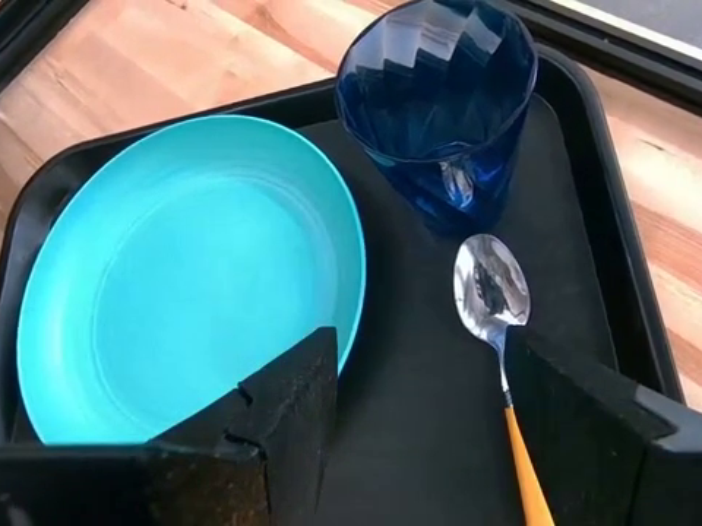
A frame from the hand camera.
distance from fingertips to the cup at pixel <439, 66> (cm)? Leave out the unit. 17.7
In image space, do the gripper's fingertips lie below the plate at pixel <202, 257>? yes
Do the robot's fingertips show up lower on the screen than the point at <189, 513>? no
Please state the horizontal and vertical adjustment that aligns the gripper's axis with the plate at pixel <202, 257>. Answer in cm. 14.2 to the left and 6.3 down
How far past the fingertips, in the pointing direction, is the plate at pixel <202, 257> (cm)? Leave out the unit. 23.1
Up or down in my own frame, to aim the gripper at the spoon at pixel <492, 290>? down
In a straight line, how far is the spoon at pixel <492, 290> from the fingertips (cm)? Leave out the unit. 17.8
